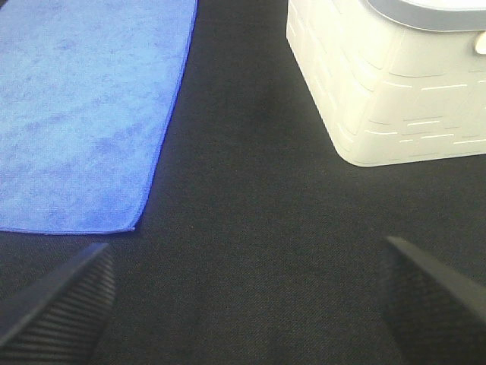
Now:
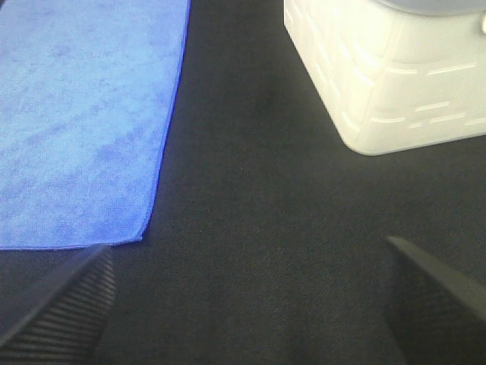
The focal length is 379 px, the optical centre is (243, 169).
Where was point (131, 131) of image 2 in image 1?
[131, 126]
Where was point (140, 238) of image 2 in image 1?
[132, 228]
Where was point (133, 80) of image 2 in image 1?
[136, 78]
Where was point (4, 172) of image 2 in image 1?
[1, 156]
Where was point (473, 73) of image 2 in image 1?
[464, 93]
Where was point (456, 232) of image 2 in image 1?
[439, 245]
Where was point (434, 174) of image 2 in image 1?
[422, 189]
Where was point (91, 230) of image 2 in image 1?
[84, 217]
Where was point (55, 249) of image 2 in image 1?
[45, 234]
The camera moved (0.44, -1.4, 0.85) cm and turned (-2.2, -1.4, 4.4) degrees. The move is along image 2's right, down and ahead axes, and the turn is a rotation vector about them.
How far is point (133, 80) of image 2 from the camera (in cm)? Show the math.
In image 1: (136, 78)
Lens distortion: small
Without the rotation = (136, 78) rotated by (2.2, 1.4, -4.4) degrees = (138, 71)
Parallax in y = 71 - 80 = -9 px, too small to triangulate
Estimated depth ≈ 51.8 cm
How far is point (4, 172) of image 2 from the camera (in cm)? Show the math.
In image 1: (1, 156)
Lens distortion: small
Without the rotation = (1, 156) rotated by (2.2, 1.4, -4.4) degrees = (13, 160)
Parallax in y = 160 - 172 = -12 px
Pixels from centre = 160 - 169 = -9 px
Depth = (focal length · move down - pixels from centre · move ahead) / parallax = (379 · (-1.4) - (-9) · 0.85) / (-12) = (-530.6 - (-7.65)) / (-12) = -522.95 / (-12) = 43.6 cm
